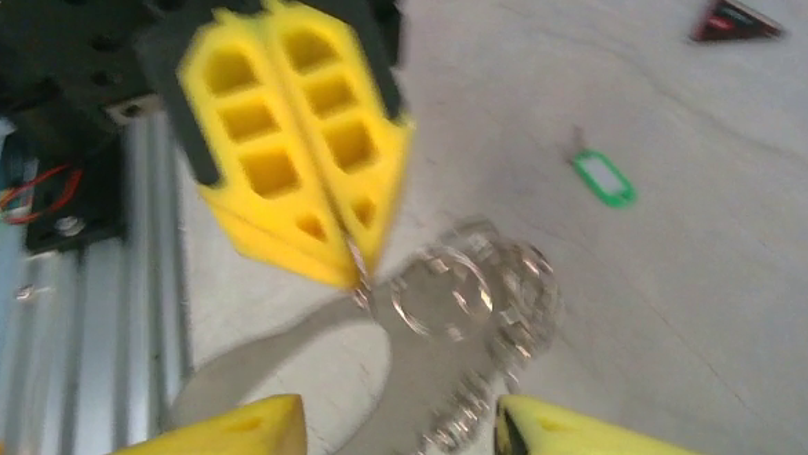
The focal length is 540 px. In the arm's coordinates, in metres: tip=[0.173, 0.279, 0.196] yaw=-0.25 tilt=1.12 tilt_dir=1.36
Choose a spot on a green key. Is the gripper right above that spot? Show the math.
Green key: pixel (603, 178)
Spot straight below the gripper: below the picture
Error right in the picture: about 0.120 m
Error up in the picture: about 0.204 m
Picture right, in the arm's axes = (cos(yaw), sin(yaw)) = (cos(-0.25), sin(-0.25)) = (0.969, -0.247)
Picture up, in the arm's axes = (-sin(yaw), cos(yaw)) = (0.247, 0.969)
Move = error right * picture right + error up * picture up = 0.120 * (0.969, -0.247) + 0.204 * (0.247, 0.969) = (0.167, 0.168) m
Goal = tip + move = (0.173, 0.279) + (0.167, 0.168) = (0.340, 0.447) m
Length of the move = sqrt(0.167^2 + 0.168^2) = 0.237 m
Lined up (within 0.02 m)? 0.237 >= 0.02, so no
